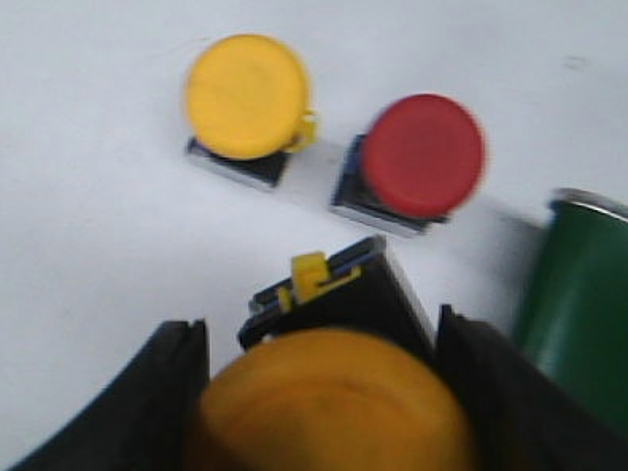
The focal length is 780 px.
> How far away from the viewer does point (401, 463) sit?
10 cm
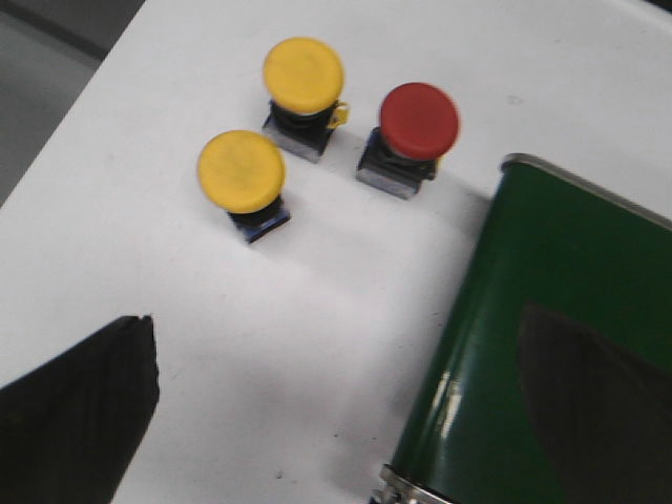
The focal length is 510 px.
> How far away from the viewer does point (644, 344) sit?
23 cm
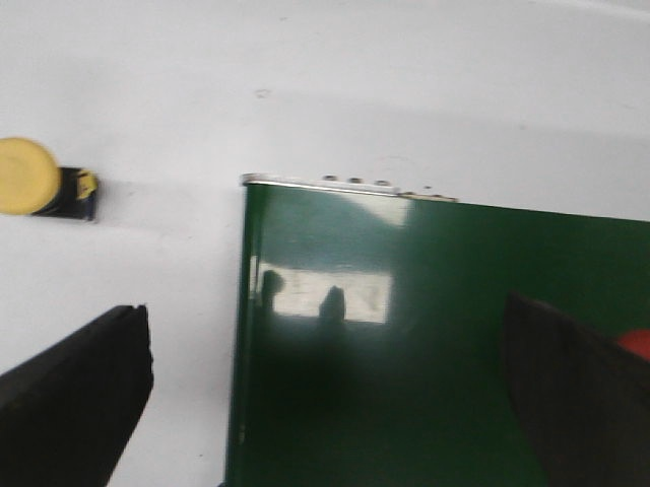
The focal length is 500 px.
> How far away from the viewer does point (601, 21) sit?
37 cm
